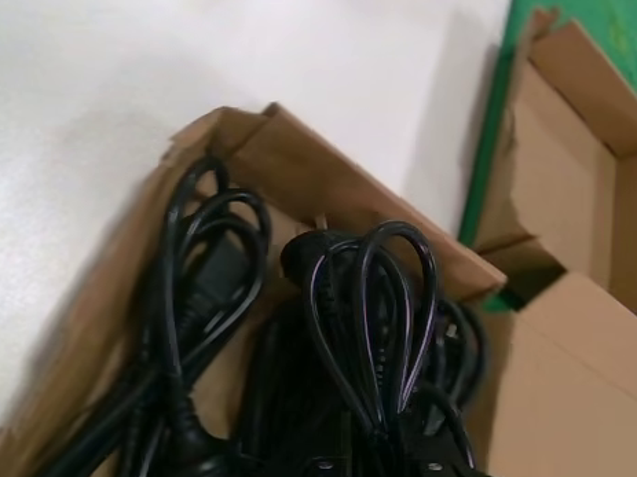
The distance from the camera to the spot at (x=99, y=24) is 28cm.
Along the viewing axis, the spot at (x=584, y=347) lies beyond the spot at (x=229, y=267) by 8cm.
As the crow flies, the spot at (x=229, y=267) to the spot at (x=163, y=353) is 5cm.
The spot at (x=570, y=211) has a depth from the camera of 48cm.
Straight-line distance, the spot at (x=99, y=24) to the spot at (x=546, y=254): 29cm.
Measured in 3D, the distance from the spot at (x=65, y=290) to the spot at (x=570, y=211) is 42cm.
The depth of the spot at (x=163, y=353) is 22cm.
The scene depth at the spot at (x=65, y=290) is 24cm.
